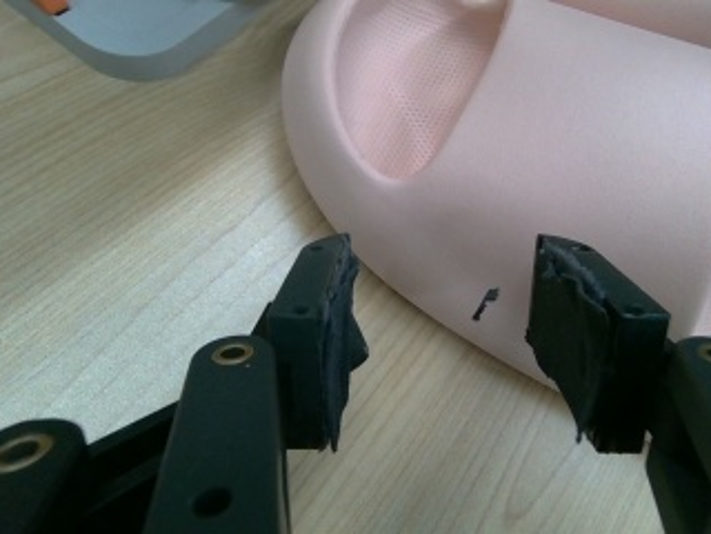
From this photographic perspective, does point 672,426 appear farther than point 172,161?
No

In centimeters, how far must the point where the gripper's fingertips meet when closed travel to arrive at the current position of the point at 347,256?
2.6

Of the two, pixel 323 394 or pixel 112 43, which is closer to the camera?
pixel 323 394

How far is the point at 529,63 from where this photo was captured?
5.07 inches

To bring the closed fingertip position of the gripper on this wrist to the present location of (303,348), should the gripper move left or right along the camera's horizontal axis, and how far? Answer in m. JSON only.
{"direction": "left", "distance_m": 0.027}

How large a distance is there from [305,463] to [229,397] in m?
0.086

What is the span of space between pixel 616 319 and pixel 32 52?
19.3cm

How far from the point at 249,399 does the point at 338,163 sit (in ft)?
0.319

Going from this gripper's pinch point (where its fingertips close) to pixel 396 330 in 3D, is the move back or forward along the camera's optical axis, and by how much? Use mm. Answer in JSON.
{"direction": "forward", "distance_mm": 48}

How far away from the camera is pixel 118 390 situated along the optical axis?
139 mm

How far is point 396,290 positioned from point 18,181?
12.0 cm

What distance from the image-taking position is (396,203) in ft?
0.463

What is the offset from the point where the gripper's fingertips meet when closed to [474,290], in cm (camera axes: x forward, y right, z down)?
(2.9, 1.6, -0.1)

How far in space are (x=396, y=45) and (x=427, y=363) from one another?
10.8cm

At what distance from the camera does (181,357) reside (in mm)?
145

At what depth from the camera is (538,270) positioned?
98 mm

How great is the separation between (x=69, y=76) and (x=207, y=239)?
73 mm

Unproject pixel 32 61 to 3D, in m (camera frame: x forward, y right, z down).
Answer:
(0.167, -0.106, -0.068)

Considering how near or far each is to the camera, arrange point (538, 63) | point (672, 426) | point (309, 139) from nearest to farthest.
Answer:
point (672, 426) < point (538, 63) < point (309, 139)

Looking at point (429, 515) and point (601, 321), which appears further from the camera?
point (429, 515)

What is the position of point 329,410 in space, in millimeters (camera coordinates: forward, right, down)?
(81, -4, 24)

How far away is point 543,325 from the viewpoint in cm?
9.6

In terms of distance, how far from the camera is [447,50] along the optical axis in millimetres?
164

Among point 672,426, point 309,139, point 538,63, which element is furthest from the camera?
point 309,139

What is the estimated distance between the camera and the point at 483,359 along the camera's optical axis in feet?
0.532

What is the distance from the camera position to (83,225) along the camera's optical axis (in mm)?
152

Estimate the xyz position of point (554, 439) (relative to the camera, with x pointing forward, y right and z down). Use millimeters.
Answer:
(158, 67, 58)
